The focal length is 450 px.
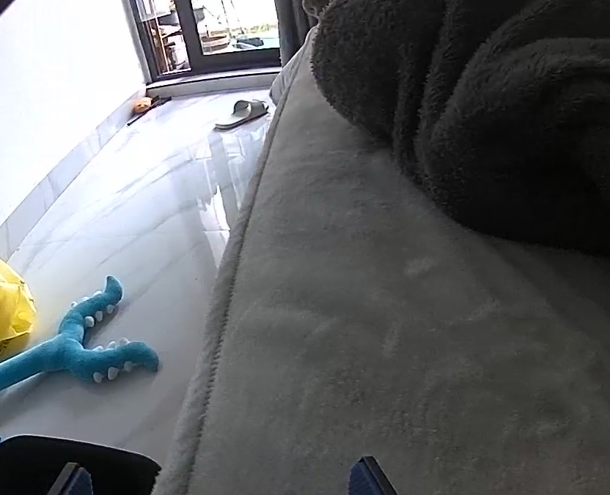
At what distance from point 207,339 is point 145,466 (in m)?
0.165

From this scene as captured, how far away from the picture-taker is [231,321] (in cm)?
24.7

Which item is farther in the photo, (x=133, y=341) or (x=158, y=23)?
(x=158, y=23)

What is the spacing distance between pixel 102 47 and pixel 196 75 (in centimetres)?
54.3

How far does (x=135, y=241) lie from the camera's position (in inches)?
43.40

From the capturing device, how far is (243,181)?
130.6 cm

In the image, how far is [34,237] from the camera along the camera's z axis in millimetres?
1189

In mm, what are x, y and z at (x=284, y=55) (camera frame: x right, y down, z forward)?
(-55, -824, 1800)

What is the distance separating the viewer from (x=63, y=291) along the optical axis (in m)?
0.965

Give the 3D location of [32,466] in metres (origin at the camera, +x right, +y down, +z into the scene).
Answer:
(-0.267, 0.209, 0.347)

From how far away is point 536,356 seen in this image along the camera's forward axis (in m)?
0.203

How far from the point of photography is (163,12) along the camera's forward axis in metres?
2.038

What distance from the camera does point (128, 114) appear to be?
1.938 meters

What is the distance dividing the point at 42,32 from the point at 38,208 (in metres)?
0.672

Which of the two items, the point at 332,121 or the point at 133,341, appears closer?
the point at 332,121

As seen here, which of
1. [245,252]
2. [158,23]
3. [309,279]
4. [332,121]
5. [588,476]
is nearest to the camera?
[588,476]

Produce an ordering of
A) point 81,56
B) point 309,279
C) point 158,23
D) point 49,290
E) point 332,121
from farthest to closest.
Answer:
1. point 158,23
2. point 81,56
3. point 49,290
4. point 332,121
5. point 309,279

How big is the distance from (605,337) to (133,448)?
0.666m

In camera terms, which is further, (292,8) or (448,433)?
(292,8)

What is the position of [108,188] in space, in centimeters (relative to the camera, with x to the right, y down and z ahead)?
(-63.0, -21.5, 137.7)

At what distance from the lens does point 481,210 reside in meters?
0.279

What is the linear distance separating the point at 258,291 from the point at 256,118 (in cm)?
155.4
